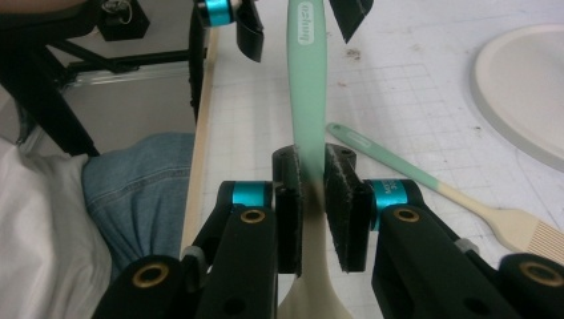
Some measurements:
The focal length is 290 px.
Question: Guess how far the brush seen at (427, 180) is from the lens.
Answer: Roughly 23.4 cm.

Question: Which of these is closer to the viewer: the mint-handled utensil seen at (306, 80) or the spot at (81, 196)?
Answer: The nearer one is the mint-handled utensil seen at (306, 80).

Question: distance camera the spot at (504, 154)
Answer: Its depth is about 24.6 cm.

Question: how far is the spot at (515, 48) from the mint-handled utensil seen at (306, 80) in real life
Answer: ~32.8 cm

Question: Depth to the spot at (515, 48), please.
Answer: About 30.5 cm.

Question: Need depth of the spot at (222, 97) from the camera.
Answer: 32.2 cm, roughly.

